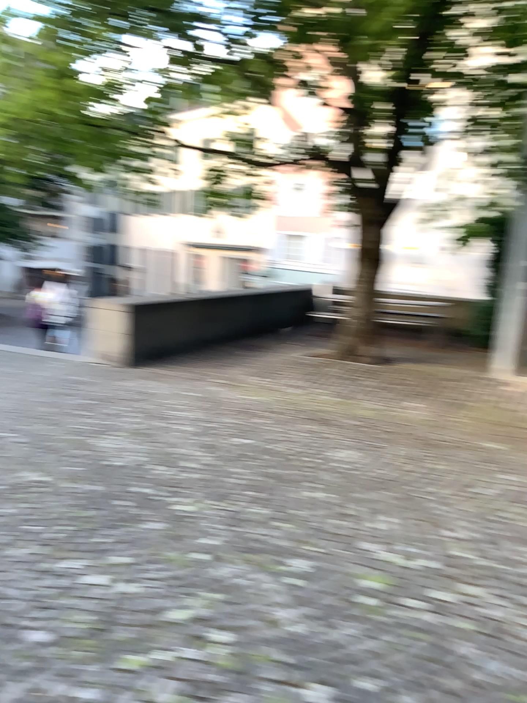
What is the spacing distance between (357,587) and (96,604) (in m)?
1.03

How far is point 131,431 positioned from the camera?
4.70m

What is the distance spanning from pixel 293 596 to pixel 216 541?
1.94 feet

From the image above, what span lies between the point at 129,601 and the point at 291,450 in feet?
7.10

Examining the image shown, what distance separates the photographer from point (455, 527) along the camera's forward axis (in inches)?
117

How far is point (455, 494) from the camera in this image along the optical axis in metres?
3.44

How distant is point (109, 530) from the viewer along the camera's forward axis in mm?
2867

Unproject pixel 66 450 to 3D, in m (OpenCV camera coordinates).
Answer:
(-1.40, 0.76, 4.15)

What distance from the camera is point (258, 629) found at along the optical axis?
6.79 ft

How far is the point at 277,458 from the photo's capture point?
4.07 m

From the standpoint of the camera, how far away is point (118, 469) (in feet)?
12.4

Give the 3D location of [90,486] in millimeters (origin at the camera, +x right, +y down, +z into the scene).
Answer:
(-1023, 847, 3465)

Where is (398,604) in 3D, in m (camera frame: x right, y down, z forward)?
(0.52, 1.00, 2.25)

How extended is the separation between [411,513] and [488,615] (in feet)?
3.12

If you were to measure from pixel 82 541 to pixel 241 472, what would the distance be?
1.26 m

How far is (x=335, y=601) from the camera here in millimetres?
2260

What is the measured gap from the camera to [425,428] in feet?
16.1
